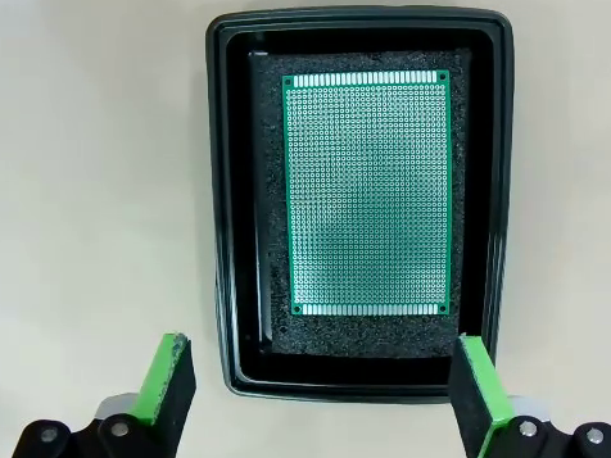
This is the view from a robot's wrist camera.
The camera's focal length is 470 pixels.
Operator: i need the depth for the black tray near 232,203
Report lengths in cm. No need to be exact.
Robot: approximately 22 centimeters
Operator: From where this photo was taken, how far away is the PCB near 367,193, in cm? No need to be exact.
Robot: approximately 22 centimeters
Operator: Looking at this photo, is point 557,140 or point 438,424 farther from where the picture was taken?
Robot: point 438,424
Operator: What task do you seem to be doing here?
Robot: You seem to be handling a green circuit board in a black tray, either about to pick it up or having just placed it.
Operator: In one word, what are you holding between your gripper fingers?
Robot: Nothing
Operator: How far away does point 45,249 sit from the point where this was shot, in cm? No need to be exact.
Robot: approximately 27 centimeters
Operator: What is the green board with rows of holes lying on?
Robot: dark foam inside a black tray
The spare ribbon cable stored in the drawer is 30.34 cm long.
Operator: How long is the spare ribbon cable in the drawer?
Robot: 30.34 cm
